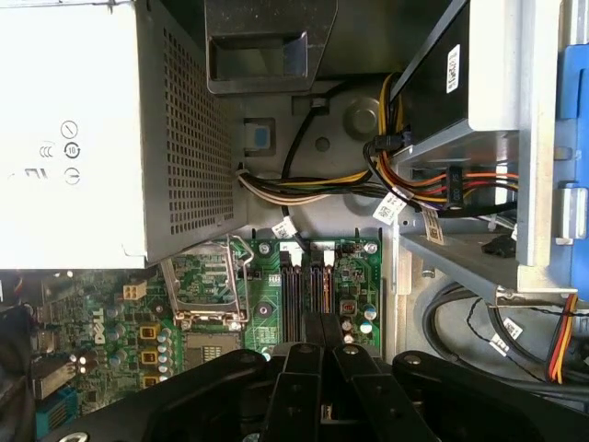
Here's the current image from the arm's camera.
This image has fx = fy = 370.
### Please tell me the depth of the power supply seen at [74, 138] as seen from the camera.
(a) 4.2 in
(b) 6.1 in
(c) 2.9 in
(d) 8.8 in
a

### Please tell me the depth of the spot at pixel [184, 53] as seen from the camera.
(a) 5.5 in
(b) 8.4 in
a

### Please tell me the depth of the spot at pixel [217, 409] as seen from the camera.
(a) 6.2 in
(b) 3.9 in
b

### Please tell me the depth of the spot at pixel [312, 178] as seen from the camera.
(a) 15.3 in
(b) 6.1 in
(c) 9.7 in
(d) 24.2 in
c

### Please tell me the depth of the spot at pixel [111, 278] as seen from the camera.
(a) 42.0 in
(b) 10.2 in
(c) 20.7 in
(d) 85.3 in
b

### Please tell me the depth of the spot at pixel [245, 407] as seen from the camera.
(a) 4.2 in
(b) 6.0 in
a

